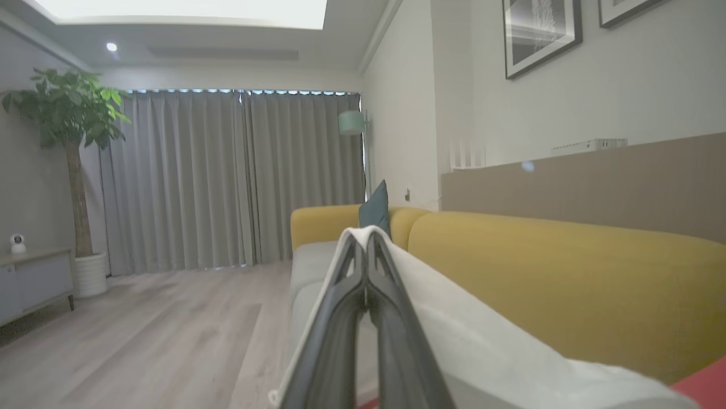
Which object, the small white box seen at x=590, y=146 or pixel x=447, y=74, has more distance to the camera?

Pixel x=447, y=74

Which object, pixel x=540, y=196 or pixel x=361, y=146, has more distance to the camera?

Pixel x=361, y=146

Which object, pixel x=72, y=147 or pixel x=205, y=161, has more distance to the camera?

Pixel x=205, y=161

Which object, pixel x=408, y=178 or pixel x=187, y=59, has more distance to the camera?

Pixel x=187, y=59

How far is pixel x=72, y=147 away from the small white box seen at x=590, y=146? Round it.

12 feet

